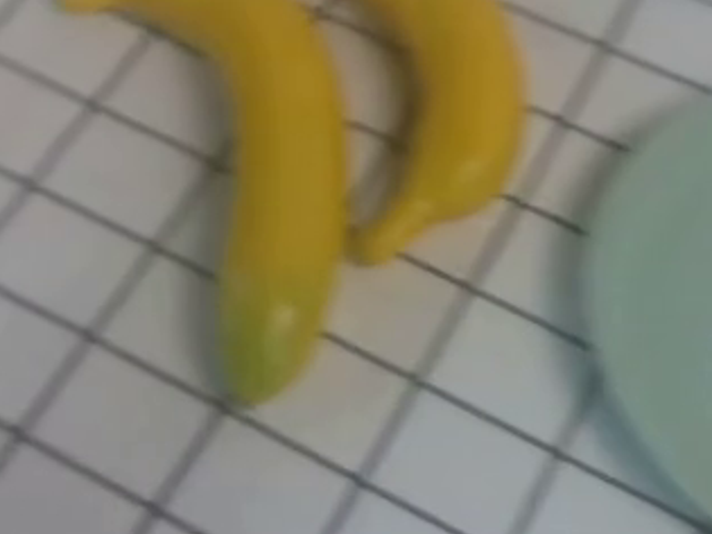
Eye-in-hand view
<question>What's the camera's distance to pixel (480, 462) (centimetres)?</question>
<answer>The distance between the lens and pixel (480, 462) is 40.4 cm.</answer>
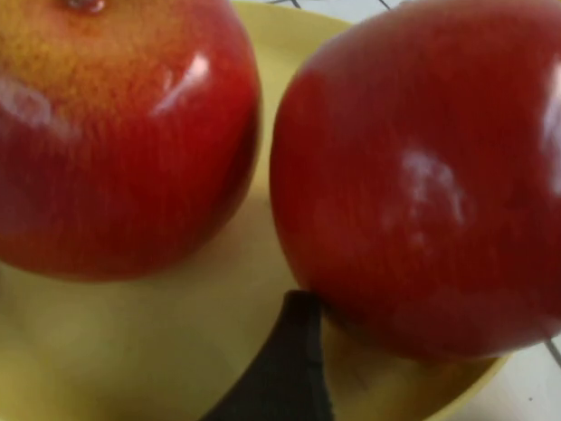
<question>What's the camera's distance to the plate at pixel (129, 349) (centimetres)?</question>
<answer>The distance between the lens and the plate at pixel (129, 349) is 13.8 cm.</answer>
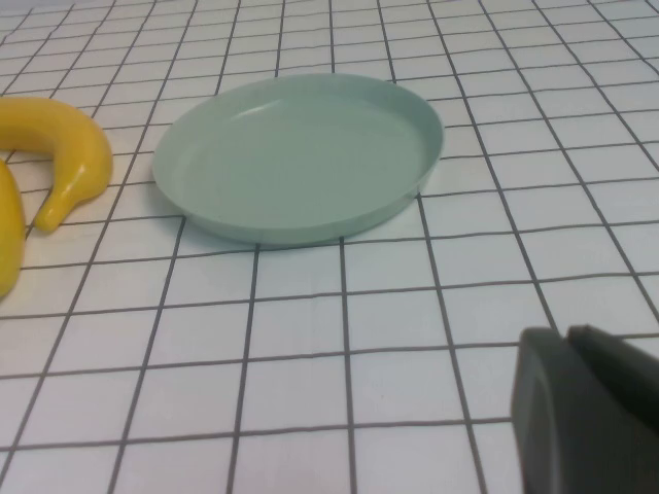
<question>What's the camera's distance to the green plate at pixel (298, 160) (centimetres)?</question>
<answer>The distance between the lens and the green plate at pixel (298, 160) is 41.2 cm.</answer>
